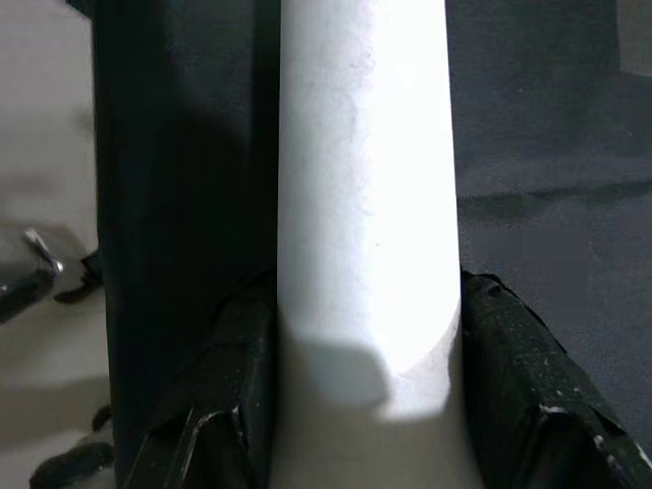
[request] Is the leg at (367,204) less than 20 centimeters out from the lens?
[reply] yep
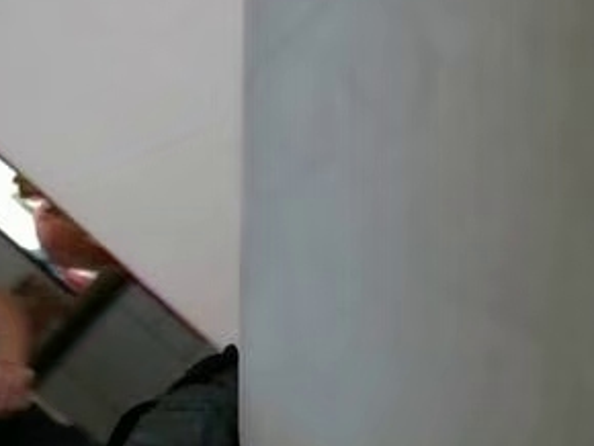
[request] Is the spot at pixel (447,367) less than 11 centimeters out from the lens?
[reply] yep
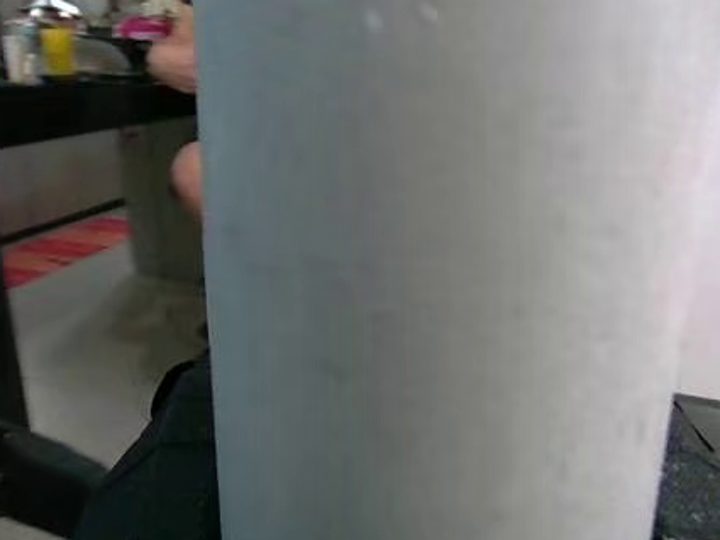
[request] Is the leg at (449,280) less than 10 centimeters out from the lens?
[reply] yep
